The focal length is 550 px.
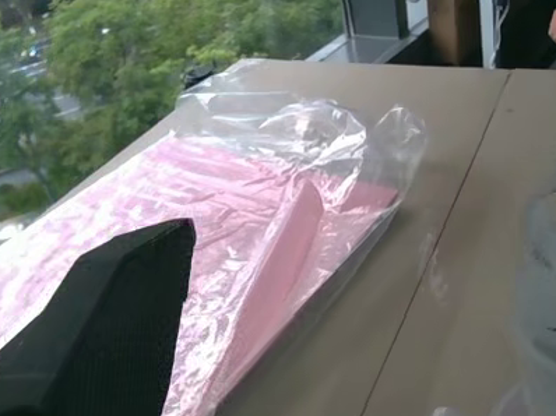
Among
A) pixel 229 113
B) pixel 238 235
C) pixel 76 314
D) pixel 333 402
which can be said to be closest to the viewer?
pixel 76 314

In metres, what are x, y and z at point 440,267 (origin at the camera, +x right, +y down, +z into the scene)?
(0.118, 0.043, 0.391)

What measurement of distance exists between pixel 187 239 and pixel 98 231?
421mm

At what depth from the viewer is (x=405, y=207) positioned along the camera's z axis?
0.45m

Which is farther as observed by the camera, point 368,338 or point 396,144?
point 396,144

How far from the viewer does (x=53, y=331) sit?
0.217 feet

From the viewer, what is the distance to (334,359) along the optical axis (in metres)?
0.35

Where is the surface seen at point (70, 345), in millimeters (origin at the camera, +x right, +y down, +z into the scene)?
(-22, 15, 63)

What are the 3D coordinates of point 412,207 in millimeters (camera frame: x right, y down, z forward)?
(111, 0, 448)

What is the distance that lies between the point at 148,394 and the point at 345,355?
0.948ft

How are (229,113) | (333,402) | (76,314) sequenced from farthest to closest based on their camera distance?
(229,113)
(333,402)
(76,314)

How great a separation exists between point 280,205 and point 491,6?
1.07 m

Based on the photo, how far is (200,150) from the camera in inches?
22.44

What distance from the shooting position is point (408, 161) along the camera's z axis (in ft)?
1.56

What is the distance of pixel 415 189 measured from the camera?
1.528 feet

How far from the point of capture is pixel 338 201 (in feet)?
1.45

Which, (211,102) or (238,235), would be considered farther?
(211,102)

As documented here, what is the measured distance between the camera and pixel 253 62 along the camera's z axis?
30.59 inches

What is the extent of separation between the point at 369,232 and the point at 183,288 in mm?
329

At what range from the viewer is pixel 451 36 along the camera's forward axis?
4.424 ft

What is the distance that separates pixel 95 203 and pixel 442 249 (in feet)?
1.05

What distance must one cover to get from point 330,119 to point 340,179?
2.70 inches
